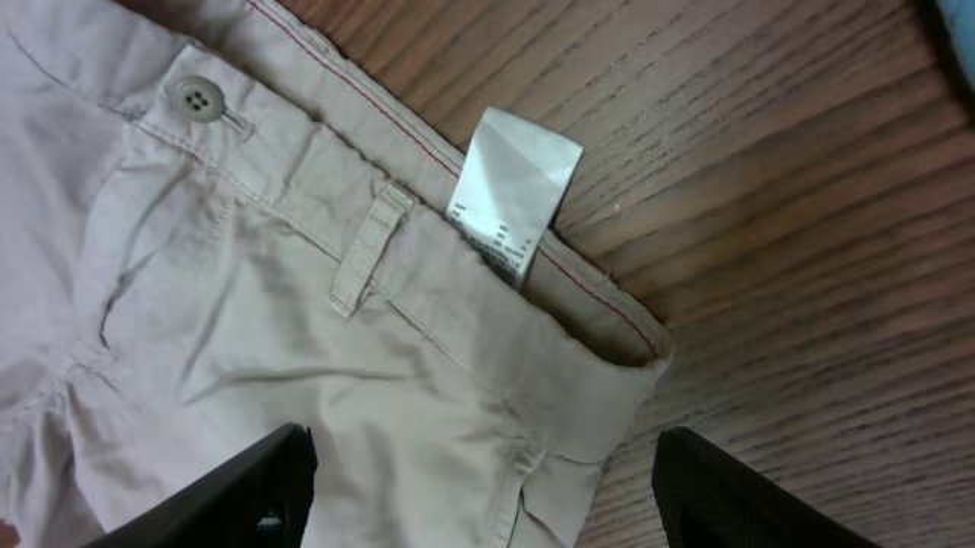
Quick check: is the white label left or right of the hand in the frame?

right

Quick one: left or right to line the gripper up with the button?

left

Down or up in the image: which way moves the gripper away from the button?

down

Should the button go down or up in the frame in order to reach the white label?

down

